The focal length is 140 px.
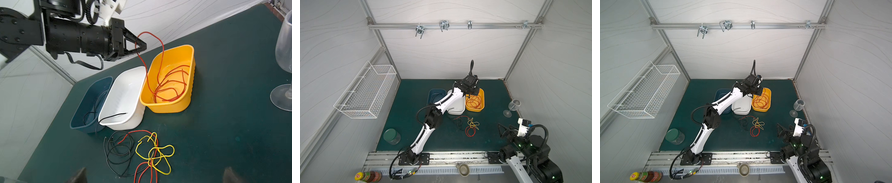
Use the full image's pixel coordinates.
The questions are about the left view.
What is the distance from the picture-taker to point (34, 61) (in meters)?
0.883

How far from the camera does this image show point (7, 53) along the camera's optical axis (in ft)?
0.774

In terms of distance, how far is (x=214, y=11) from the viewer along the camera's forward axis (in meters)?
0.596

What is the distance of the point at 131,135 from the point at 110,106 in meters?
0.152

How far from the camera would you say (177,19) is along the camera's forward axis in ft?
2.112

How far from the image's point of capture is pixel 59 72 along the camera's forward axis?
983 mm

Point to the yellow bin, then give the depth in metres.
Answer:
(169, 106), 0.382 metres

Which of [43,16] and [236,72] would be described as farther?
[236,72]

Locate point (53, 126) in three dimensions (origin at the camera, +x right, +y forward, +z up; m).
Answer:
(-0.507, 0.797, -0.180)

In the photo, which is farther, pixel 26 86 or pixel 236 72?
pixel 26 86

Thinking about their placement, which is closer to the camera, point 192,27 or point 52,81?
point 192,27

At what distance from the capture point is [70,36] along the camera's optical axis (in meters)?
0.274

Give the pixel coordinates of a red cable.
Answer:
(162, 51)

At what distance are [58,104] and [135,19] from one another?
69.5cm

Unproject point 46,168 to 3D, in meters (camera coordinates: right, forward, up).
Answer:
(-0.412, 0.594, -0.300)

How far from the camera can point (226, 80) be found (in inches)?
15.44

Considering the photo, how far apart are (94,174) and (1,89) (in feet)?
2.158

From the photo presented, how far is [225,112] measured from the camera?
0.337 metres

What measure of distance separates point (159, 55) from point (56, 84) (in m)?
0.767
